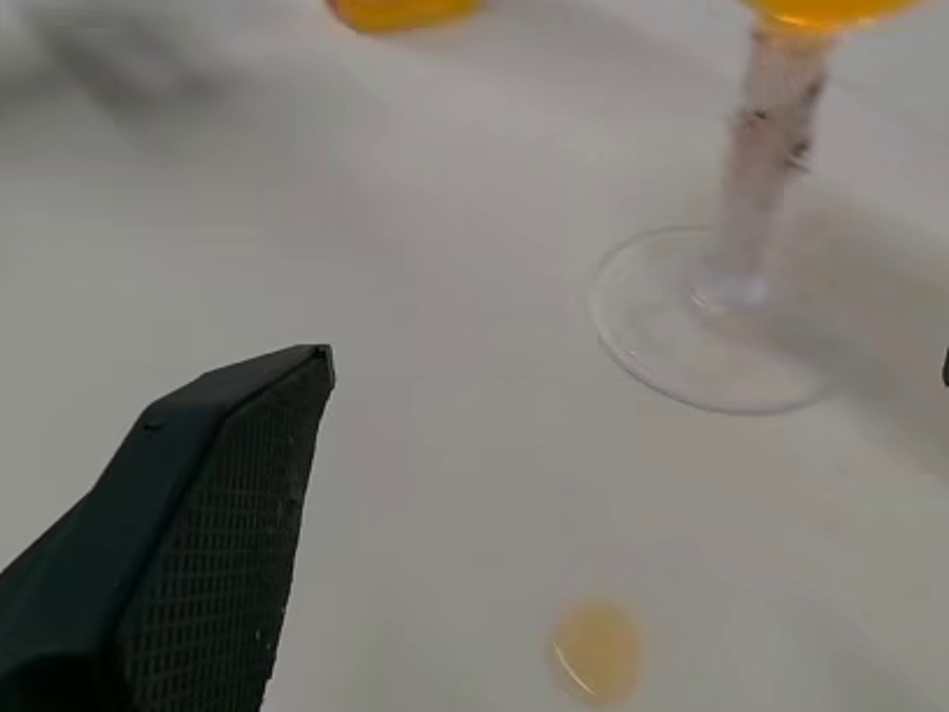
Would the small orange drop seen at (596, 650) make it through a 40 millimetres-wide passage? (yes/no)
yes

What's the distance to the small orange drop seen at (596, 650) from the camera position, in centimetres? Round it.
The camera is 18 centimetres from the small orange drop seen at (596, 650).

